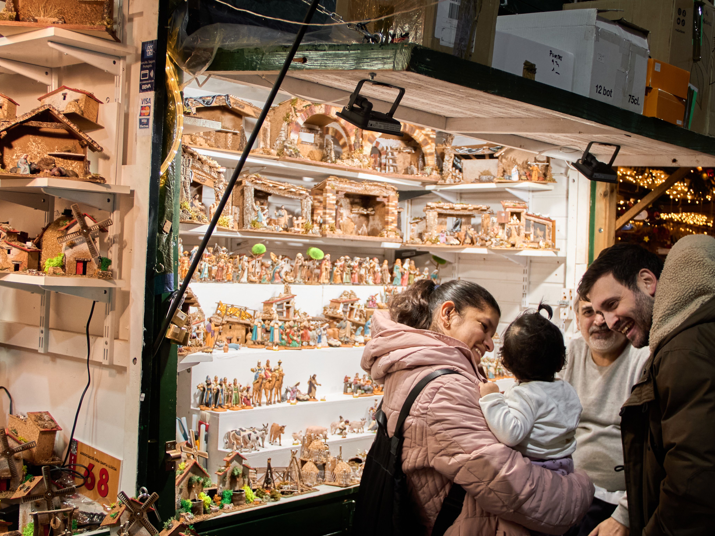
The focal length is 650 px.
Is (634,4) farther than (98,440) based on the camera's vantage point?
Yes

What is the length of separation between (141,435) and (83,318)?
2.11 feet

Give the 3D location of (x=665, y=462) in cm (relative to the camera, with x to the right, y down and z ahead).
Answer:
(74, 47, 153)

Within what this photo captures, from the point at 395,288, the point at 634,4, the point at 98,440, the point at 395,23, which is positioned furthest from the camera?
the point at 395,288

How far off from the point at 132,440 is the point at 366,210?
287cm

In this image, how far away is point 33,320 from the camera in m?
3.04

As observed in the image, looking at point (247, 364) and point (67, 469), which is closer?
point (67, 469)

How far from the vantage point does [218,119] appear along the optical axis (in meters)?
4.04

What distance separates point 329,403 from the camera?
13.5ft

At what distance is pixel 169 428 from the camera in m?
2.55

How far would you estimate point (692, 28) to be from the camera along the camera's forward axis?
136 inches

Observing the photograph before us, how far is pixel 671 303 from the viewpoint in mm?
1658

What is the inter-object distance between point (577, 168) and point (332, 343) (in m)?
1.95

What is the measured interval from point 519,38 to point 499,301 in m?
3.08

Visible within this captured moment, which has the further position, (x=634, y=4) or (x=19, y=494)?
(x=634, y=4)

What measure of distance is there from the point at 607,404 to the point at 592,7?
2396 millimetres

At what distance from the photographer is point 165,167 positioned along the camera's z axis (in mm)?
2515

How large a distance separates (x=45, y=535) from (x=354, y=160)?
123 inches

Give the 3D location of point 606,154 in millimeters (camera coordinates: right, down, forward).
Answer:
(1401, -636, 3608)

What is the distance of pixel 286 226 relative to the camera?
4389 mm

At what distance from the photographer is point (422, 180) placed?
199 inches

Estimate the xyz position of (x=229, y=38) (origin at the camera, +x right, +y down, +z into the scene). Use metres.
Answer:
(-0.50, -0.91, 2.62)

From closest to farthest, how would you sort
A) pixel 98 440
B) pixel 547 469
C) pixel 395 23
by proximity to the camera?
pixel 547 469 → pixel 395 23 → pixel 98 440
